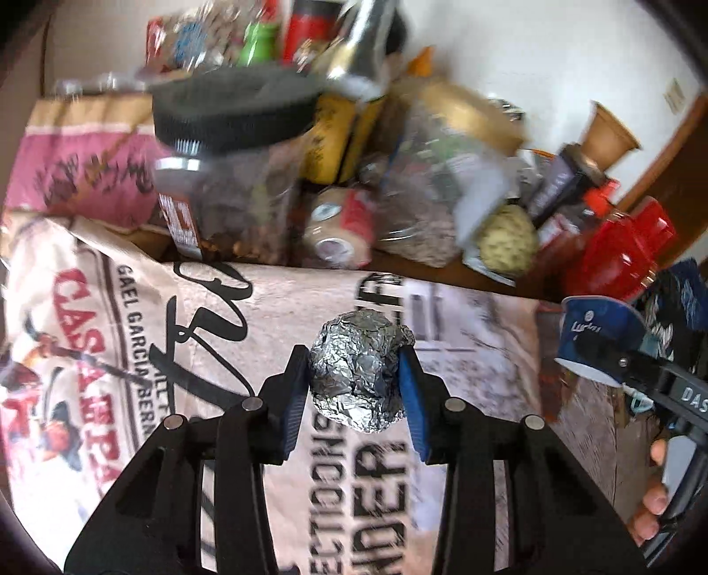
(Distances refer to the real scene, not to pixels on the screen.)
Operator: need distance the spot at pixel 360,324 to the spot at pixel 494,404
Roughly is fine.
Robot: Estimated: 17 cm.
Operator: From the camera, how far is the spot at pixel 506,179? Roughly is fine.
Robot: 17 cm, roughly.
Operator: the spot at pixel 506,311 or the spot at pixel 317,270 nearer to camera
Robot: Pretty sure it's the spot at pixel 317,270.
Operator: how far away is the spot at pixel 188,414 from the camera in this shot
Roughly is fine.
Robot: About 14 cm from the camera.
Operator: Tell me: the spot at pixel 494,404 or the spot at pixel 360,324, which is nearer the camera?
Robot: It's the spot at pixel 360,324.
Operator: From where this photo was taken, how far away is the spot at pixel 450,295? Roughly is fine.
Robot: It's roughly 24 cm from the lens.
